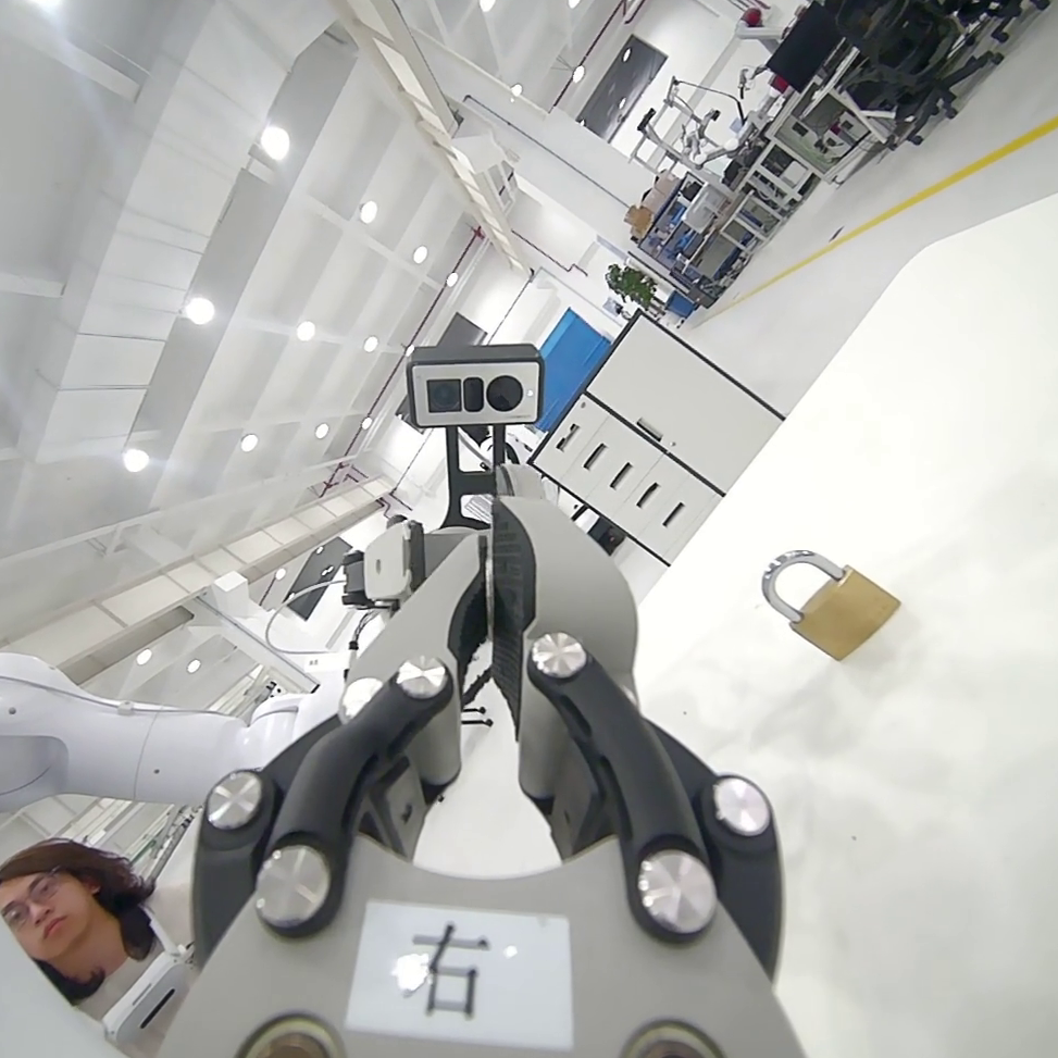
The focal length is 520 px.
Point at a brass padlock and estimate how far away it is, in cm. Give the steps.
Location: (847, 609)
Endpoints: (801, 635), (845, 568)
Apparent size = sqrt((845 - 801)^2 + (635 - 568)^2) = 80 px
Real size ≈ 4.1 cm
Depth = focal length * real size / apparent size = 520 * 4.1 / 80 = 26.6 cm
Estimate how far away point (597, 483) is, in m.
2.062
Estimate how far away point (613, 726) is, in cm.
7.7
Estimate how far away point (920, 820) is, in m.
0.184
